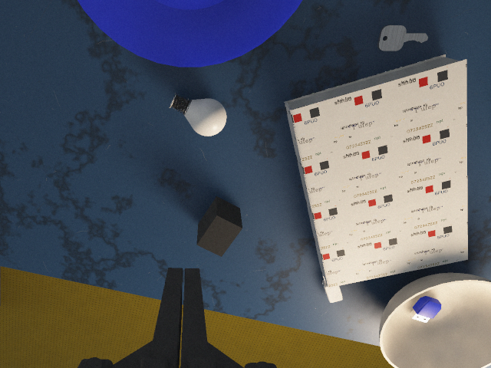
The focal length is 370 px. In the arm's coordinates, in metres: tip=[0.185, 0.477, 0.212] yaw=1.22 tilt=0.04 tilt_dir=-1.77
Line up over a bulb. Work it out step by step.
Bulb: pixel (202, 114)
Where the gripper would land: (202, 110)
Gap right in the picture ≈ 0.000 m
Gap up in the picture ≈ -0.003 m
Picture right, in the arm's axes = (cos(yaw), sin(yaw)) = (cos(1.22), sin(1.22)) = (0.344, 0.939)
Picture up, in the arm's axes = (-sin(yaw), cos(yaw)) = (-0.939, 0.344)
Move = gap right · picture right + gap up · picture up = 0.000 · (0.344, 0.939) + (-0.003) · (-0.939, 0.344) = (0.003, -0.001) m
Goal = tip + move = (0.185, 0.477) + (0.003, -0.001) = (0.188, 0.476) m
Distance to move = √(0.003² + (-0.001)²) = 0.003 m
Lined up before the move (within 0.02 m)? 0.003 < 0.02, so yes
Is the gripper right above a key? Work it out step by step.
Key: pixel (397, 37)
Where the gripper would land: (202, 110)
Gap right in the picture ≈ 0.176 m
Gap up in the picture ≈ 0.066 m
Picture right, in the arm's axes = (cos(yaw), sin(yaw)) = (cos(1.22), sin(1.22)) = (0.344, 0.939)
Picture up, in the arm's axes = (-sin(yaw), cos(yaw)) = (-0.939, 0.344)
Move = gap right · picture right + gap up · picture up = 0.176 · (0.344, 0.939) + 0.066 · (-0.939, 0.344) = (-0.001, 0.188) m
Goal = tip + move = (0.185, 0.477) + (-0.001, 0.188) = (0.184, 0.665) m
Distance to move = √((-0.001)² + 0.188²) = 0.188 m
Lined up (within 0.02 m)? 0.188 ≥ 0.02, so no
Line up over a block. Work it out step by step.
Block: pixel (219, 226)
Where the gripper would land: (202, 110)
Gap right in the picture ≈ 0.022 m
Gap up in the picture ≈ -0.122 m
Picture right, in the arm's axes = (cos(yaw), sin(yaw)) = (cos(1.22), sin(1.22)) = (0.344, 0.939)
Picture up, in the arm's axes = (-sin(yaw), cos(yaw)) = (-0.939, 0.344)
Move = gap right · picture right + gap up · picture up = 0.022 · (0.344, 0.939) + (-0.122) · (-0.939, 0.344) = (0.122, -0.021) m
Goal = tip + move = (0.185, 0.477) + (0.122, -0.021) = (0.307, 0.456) m
Distance to move = √(0.122² + (-0.021)²) = 0.124 m
Lined up before the move (within 0.02 m)? 0.124 ≥ 0.02, so no
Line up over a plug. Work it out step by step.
Plug: pixel (332, 292)
Where the gripper would land: (202, 110)
Gap right in the picture ≈ 0.170 m
Gap up in the picture ≈ -0.229 m
Picture right, in the arm's axes = (cos(yaw), sin(yaw)) = (cos(1.22), sin(1.22)) = (0.344, 0.939)
Picture up, in the arm's axes = (-sin(yaw), cos(yaw)) = (-0.939, 0.344)
Move = gap right · picture right + gap up · picture up = 0.170 · (0.344, 0.939) + (-0.229) · (-0.939, 0.344) = (0.274, 0.081) m
Goal = tip + move = (0.185, 0.477) + (0.274, 0.081) = (0.459, 0.558) m
Distance to move = √(0.274² + 0.081²) = 0.286 m
Lined up before the move (within 0.02 m)? 0.286 ≥ 0.02, so no
